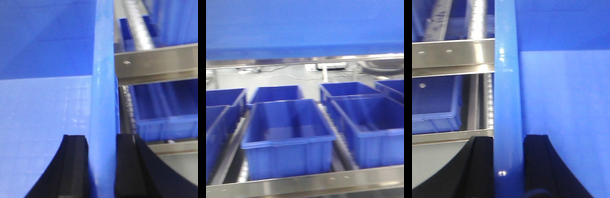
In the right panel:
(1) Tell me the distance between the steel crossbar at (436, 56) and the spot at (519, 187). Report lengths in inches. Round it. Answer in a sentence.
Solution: The distance from the steel crossbar at (436, 56) to the spot at (519, 187) is 15 in.
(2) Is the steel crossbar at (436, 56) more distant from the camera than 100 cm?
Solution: no
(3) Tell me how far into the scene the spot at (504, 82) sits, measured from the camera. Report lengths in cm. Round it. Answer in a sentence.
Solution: Measured from the camera, the spot at (504, 82) is 12 cm away.
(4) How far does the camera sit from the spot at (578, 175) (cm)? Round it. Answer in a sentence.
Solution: The spot at (578, 175) is at a depth of 29 cm.
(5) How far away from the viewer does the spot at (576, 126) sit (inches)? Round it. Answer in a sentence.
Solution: The camera sees the spot at (576, 126) at a depth of 11 in.
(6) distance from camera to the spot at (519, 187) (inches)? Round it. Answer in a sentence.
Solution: In this image, the depth of the spot at (519, 187) is roughly 4 in.
